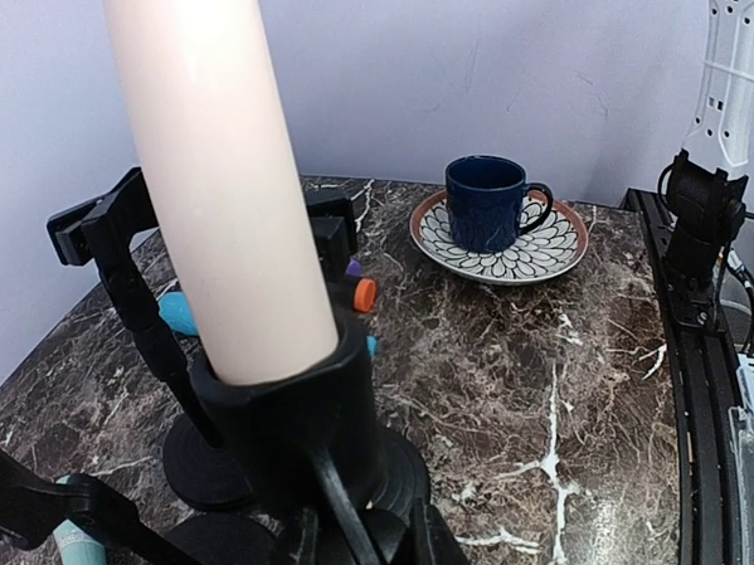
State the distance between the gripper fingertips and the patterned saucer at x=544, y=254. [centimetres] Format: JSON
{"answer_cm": 43.7}
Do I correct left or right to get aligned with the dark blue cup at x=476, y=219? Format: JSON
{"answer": "right"}
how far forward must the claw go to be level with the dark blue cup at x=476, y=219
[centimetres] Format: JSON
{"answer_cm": 37.6}
